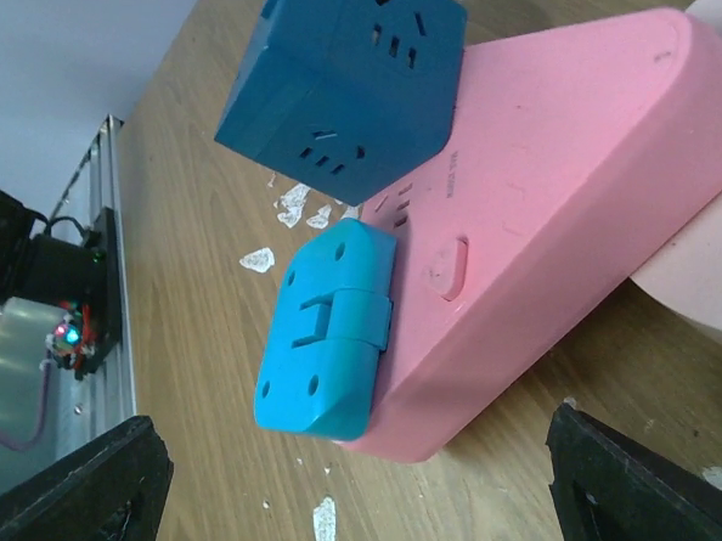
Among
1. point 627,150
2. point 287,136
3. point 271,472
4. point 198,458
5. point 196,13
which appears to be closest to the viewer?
point 627,150

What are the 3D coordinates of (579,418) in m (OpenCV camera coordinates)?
(0.039, 0.027, 0.085)

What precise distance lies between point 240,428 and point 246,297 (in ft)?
0.248

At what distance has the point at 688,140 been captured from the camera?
90 millimetres

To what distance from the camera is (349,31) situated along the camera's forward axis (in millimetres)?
130

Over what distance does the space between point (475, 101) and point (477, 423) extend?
0.336 ft

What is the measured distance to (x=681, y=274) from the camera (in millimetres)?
101

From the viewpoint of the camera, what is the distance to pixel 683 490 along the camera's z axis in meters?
0.060

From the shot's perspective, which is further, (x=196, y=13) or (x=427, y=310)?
(x=196, y=13)

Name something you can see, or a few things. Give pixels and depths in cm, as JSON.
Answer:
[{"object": "light-blue plug", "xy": [325, 337], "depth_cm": 13.7}]

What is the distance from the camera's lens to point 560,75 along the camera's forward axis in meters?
0.110

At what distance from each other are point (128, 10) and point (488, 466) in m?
0.674

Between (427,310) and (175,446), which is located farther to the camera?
(175,446)

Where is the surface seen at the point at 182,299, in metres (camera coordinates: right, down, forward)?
(-0.127, 0.021, 0.336)

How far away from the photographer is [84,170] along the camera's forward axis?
2.219 feet

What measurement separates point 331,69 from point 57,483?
0.108 metres

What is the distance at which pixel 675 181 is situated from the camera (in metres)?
0.095

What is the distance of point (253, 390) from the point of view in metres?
0.247
